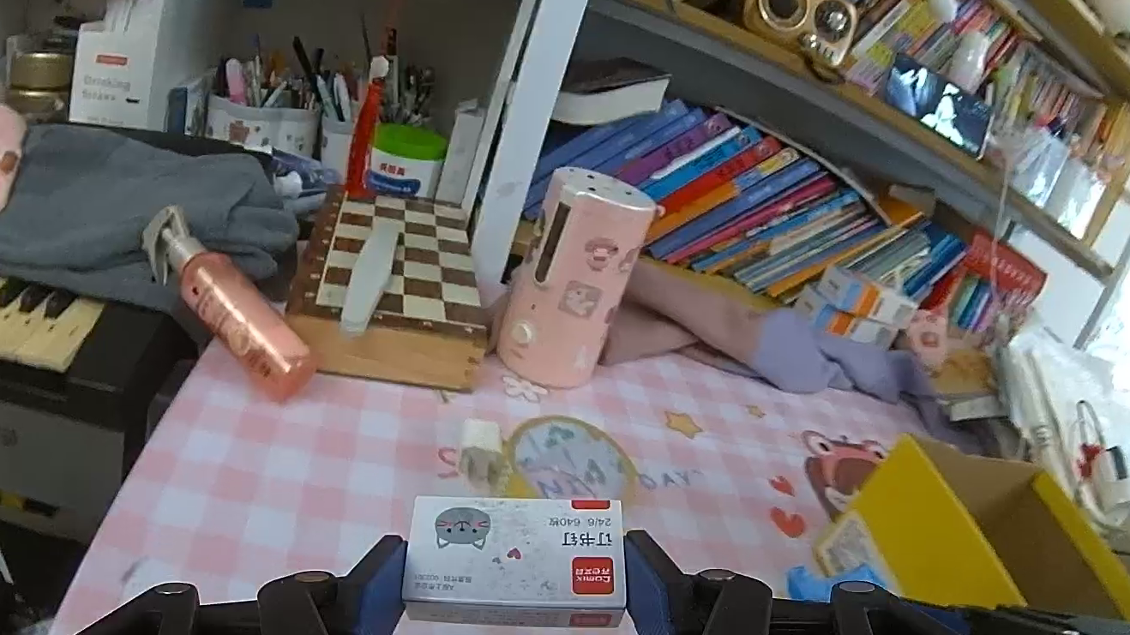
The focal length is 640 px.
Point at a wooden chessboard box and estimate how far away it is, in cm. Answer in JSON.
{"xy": [428, 329], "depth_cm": 43.0}
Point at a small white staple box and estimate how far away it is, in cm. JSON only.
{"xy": [484, 560], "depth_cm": 13.5}
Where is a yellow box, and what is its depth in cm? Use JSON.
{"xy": [952, 526], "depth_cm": 31.0}
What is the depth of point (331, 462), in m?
0.367
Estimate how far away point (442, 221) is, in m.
0.603
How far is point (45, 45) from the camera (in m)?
0.594
